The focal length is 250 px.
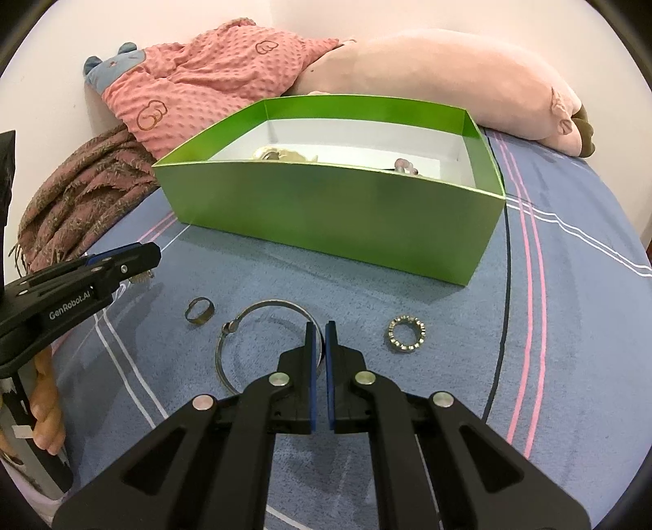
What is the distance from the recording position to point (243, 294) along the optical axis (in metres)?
0.168

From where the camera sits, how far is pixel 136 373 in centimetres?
12.9

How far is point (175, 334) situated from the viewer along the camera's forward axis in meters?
0.150

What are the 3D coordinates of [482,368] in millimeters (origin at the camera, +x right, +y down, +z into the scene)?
(92, 58, 114)

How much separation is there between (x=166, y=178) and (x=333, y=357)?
0.210 meters

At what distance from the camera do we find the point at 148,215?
0.259m

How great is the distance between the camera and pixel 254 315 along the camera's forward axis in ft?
0.512

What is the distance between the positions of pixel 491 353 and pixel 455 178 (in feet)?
0.638

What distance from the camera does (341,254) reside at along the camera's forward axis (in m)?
0.176

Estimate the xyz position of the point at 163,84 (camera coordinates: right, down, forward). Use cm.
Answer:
(-27.2, -31.3, 28.0)

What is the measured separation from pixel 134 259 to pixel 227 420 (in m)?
0.125

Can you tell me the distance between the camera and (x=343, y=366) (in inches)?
3.47

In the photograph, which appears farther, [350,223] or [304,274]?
[304,274]

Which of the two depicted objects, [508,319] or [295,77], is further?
[295,77]

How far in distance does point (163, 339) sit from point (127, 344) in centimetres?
4.0

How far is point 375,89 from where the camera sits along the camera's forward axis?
15.30 inches

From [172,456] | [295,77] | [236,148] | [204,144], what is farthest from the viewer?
[295,77]

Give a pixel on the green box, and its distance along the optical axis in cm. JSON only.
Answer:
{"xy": [326, 212], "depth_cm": 15.2}

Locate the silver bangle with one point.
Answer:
(245, 322)
